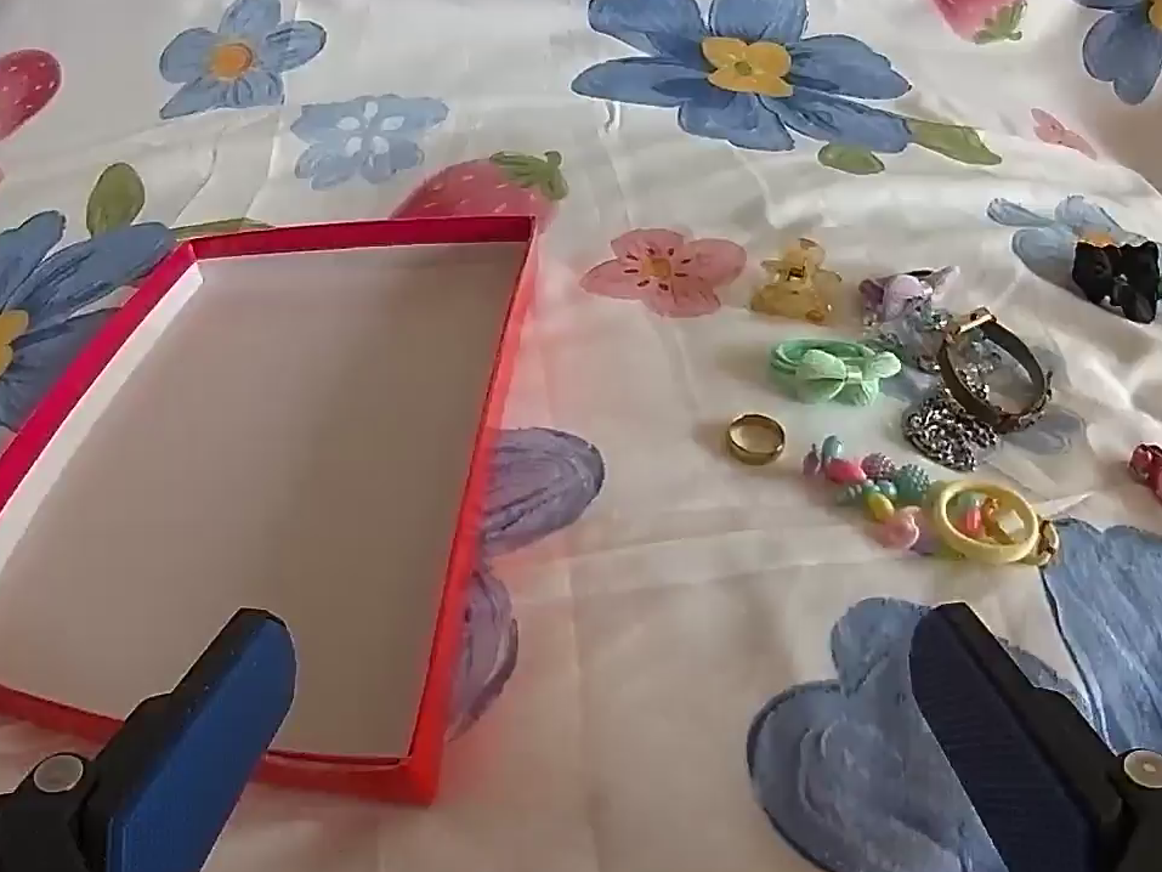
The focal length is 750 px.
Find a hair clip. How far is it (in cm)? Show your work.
Pixel: (817, 369)
Opposite edges: (771, 369), (896, 373)
Size in the image = sqrt((896 - 771)^2 + (373 - 369)^2) = 125 px
Actual size ≈ 5.3 cm
Distance from the camera = focal length * actual size / size in the image = 750 * 5.3 / 125 = 31.8 cm
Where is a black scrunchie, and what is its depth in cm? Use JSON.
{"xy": [1114, 276], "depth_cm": 35.5}
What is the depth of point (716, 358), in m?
0.326
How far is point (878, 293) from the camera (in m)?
0.348
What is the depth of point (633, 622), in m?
0.217
